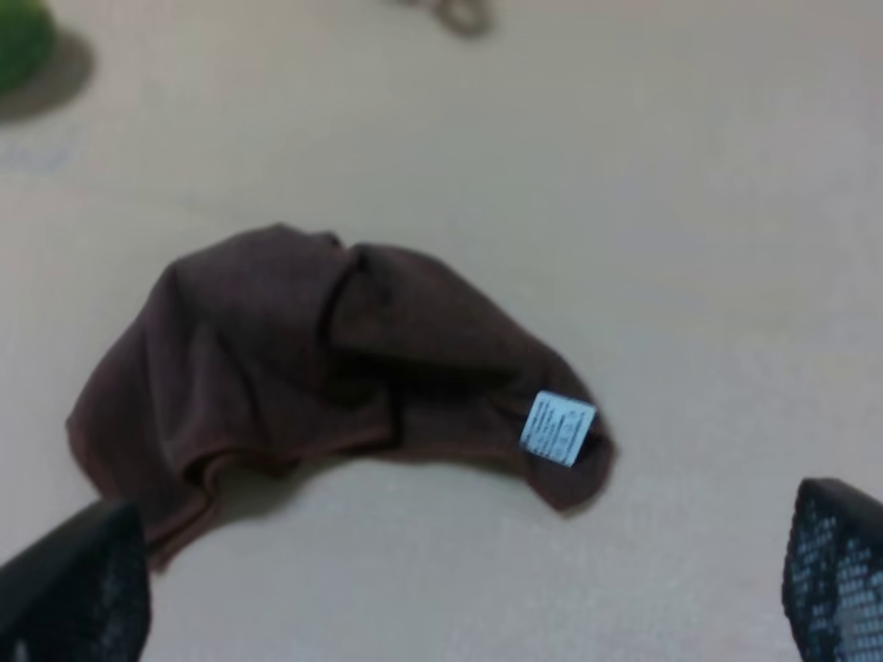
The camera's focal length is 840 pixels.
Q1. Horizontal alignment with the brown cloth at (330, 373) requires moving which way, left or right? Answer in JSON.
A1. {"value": "left"}

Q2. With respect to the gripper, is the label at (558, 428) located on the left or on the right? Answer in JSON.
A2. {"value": "right"}

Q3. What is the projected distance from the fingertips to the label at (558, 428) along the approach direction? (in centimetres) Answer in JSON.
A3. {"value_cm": 21}

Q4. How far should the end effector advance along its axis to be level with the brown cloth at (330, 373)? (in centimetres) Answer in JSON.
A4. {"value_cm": 22}

